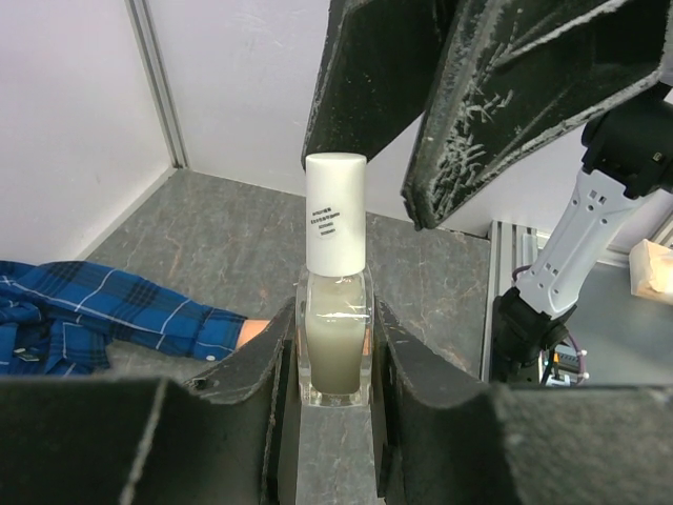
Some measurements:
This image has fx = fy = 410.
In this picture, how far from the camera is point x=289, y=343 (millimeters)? roughly 102 millimeters
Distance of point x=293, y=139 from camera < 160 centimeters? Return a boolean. true
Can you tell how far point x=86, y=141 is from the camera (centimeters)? roughly 72.4 centimeters
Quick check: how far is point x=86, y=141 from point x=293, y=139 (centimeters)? roughly 37.9 centimeters
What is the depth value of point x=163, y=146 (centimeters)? roughly 92.9 centimeters
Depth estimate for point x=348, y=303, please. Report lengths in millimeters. roughly 105 millimeters
